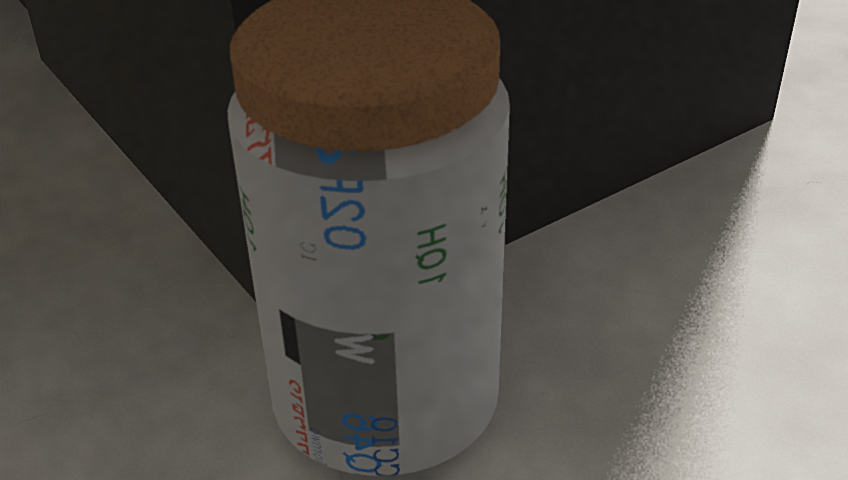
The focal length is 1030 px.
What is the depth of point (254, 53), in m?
0.25
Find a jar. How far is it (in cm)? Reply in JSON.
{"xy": [374, 222], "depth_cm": 24.6}
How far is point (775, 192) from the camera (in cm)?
42.3
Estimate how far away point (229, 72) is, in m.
0.31
